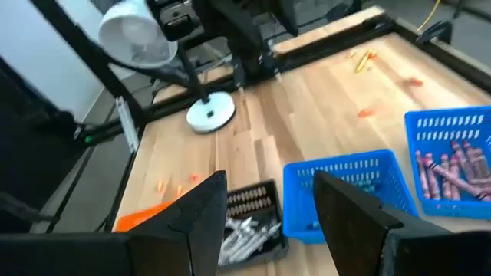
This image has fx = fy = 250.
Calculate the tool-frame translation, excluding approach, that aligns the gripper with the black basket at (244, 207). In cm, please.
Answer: 2.1 left / 19.2 down
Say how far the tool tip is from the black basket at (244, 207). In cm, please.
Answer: 30.9
